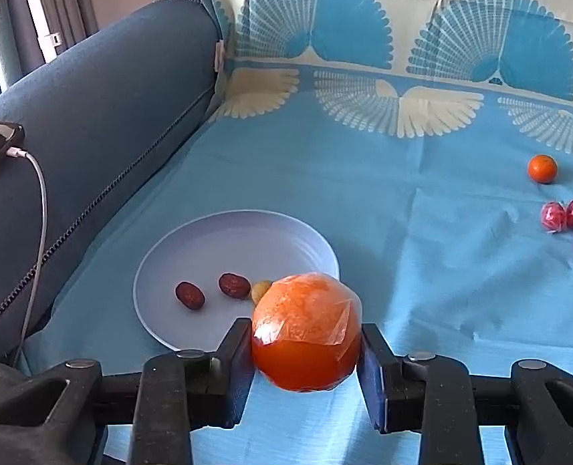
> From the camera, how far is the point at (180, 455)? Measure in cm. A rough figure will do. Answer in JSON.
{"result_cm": 6}
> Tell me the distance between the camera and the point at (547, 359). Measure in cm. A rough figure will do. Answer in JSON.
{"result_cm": 39}
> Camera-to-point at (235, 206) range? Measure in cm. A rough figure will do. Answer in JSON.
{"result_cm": 59}
